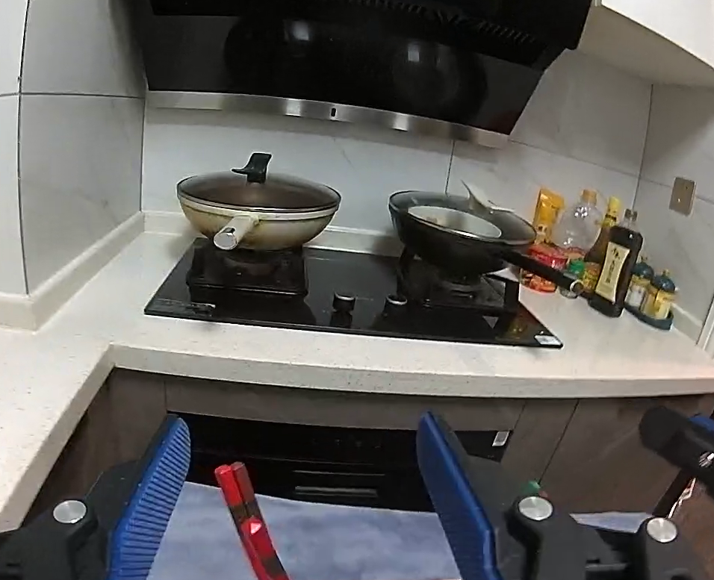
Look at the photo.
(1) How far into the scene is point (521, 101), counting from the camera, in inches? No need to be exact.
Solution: 39 in.
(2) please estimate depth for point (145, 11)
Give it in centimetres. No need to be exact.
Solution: 75 cm.
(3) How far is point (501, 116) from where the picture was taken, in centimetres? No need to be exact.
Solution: 103 cm.
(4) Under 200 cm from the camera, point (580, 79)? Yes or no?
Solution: Yes.
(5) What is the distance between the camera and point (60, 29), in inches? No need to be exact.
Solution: 20 in.
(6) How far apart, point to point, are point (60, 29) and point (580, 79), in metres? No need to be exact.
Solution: 1.27 m.
